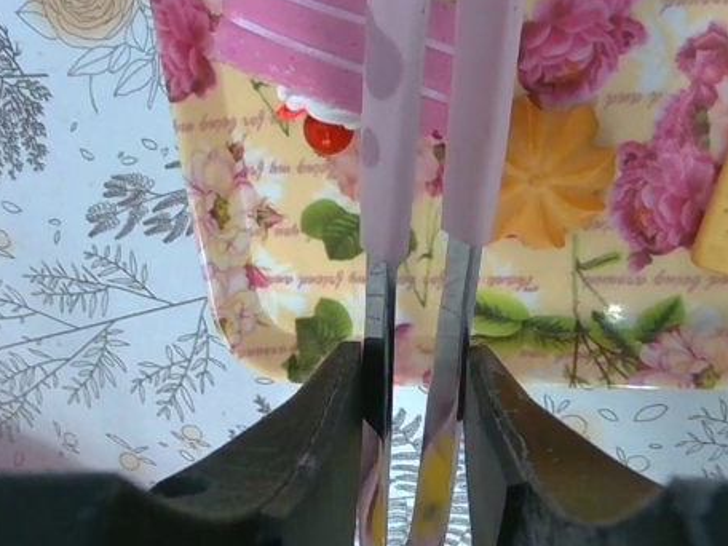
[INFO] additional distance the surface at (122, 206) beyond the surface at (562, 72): 5.9 cm.
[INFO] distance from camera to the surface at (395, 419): 23.5 cm.
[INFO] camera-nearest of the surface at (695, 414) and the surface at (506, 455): The surface at (506, 455).
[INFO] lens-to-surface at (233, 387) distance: 25.1 cm.
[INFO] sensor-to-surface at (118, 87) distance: 22.6 cm.
